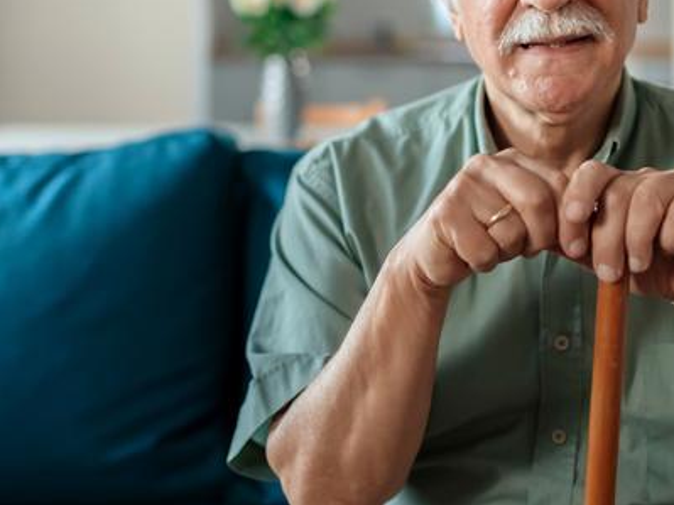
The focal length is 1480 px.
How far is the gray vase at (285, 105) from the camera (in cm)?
421.1
